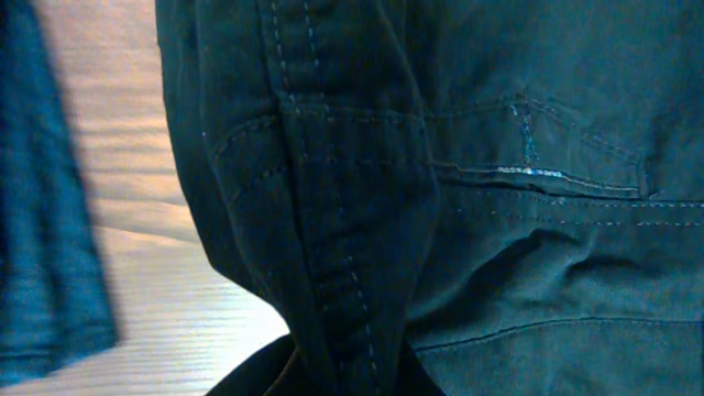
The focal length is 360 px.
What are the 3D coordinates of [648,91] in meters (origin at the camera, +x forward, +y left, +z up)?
(0.190, -0.158, 0.057)

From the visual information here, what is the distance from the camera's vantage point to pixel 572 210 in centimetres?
18.3

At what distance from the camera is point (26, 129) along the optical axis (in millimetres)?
178

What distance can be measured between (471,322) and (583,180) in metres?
0.09

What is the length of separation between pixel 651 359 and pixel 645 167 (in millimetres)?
102

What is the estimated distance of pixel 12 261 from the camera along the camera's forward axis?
17.2cm

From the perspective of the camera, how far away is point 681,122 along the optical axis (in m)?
0.19

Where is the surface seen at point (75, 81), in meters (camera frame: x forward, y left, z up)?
(0.185, 0.146, 0.061)

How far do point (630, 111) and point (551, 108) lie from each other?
45 mm

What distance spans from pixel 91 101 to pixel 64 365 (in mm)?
137

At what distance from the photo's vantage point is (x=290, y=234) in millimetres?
84

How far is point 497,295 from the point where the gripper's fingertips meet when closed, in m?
0.11

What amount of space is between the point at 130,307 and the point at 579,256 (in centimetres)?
23.9

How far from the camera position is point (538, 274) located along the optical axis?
179mm

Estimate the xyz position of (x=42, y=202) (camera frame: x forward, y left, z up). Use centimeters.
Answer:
(17.9, 15.8, -0.2)

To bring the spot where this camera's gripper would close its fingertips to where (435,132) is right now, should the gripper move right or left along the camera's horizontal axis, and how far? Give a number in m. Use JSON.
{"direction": "right", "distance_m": 0.044}

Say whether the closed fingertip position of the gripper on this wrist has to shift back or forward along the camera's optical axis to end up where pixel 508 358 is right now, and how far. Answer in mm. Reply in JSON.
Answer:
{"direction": "forward", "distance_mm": 84}

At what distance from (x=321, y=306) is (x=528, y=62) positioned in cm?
17.1

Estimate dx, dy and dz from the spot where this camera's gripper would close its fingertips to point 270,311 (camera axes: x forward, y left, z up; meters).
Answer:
(0.098, 0.045, -0.028)

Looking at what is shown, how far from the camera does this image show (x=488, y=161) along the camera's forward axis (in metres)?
0.18

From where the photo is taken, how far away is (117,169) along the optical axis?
18.8 cm

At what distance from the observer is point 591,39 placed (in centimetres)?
18.2
